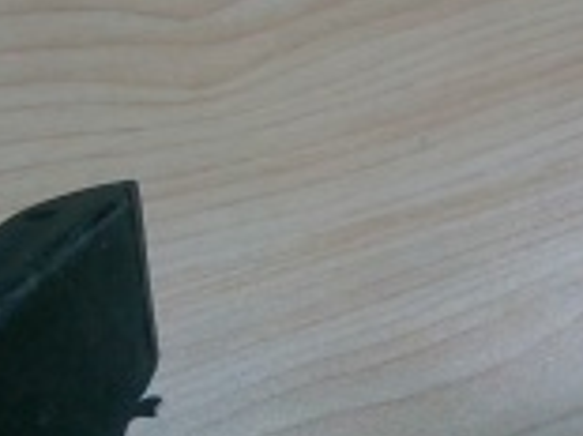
[request] Camera-to-point <393, 355> range in millimeters? Answer in JSON.
[reply] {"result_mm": 141}
[request] In terms of distance from the camera, by what margin does point <92, 137> exceed point <532, 377> in millimeters? Answer in JSON.
[reply] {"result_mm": 41}
[request] In this image, which is closer: point <272, 377> or point <389, 144>? Answer in JSON.
[reply] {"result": "point <272, 377>"}
[request] Let me know how far beyond point <283, 404> point <261, 137> sits along the viewing direction. Use millimeters. Answer in JSON.
[reply] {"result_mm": 41}
